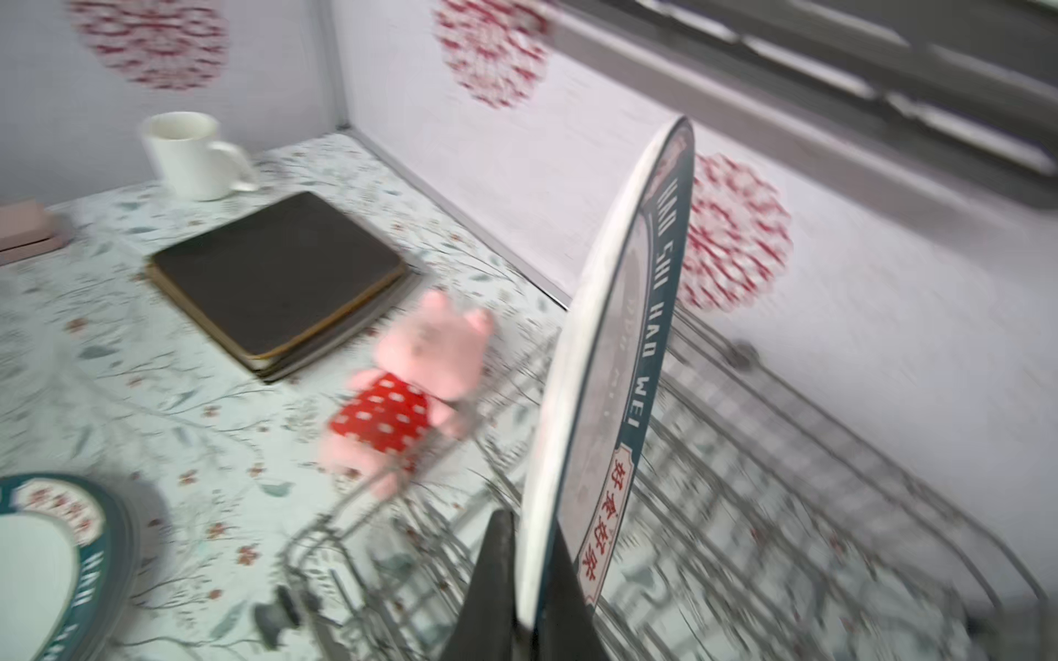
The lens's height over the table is 39.0 centimetres.
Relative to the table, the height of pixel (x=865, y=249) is 23.1 centimetres.
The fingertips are 28.6 centimetres off the table.
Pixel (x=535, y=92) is 21.2 centimetres above the table.
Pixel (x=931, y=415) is 13.3 centimetres above the table.
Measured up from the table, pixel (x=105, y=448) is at 0.0 centimetres.
